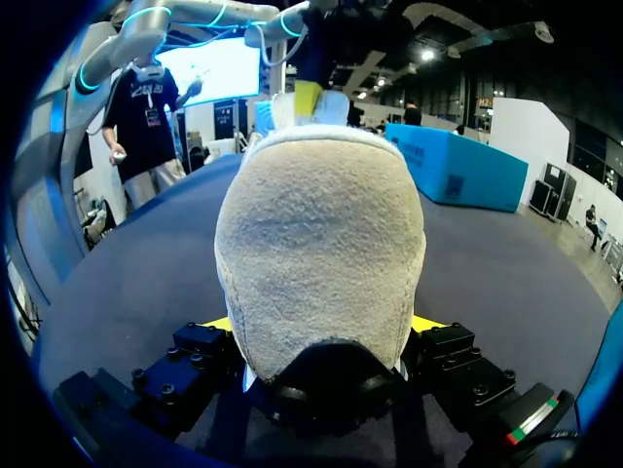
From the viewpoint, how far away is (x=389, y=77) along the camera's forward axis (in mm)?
4984

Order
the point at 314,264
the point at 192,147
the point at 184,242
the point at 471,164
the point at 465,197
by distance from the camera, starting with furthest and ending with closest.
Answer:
the point at 192,147 > the point at 465,197 > the point at 471,164 > the point at 184,242 > the point at 314,264

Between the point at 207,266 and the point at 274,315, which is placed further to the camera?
the point at 207,266

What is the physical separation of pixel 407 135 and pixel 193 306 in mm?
543

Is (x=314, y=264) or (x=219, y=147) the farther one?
(x=219, y=147)

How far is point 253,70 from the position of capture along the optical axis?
4.260 ft

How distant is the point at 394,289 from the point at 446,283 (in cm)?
15.1

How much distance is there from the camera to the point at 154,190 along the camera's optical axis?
797mm

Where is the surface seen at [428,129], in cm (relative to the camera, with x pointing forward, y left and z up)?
(33.4, -21.1, 22.4)

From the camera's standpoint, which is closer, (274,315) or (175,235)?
(274,315)

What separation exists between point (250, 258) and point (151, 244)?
265mm

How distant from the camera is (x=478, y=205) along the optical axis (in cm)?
35.2

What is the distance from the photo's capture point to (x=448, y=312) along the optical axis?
0.144 meters

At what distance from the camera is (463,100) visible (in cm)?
417.4

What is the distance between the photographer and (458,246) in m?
0.229

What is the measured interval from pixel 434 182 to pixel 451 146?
8.1 cm

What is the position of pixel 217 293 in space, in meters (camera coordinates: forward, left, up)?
(0.155, 0.093, -0.047)

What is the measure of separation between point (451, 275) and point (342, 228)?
0.601 ft

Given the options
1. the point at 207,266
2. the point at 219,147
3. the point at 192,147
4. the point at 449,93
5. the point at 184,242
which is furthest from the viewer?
the point at 449,93

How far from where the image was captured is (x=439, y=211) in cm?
32.3

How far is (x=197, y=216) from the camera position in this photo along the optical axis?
0.911ft

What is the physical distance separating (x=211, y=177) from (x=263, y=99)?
522.5 centimetres

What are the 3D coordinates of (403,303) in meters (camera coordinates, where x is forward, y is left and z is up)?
(0.065, -0.027, -0.022)
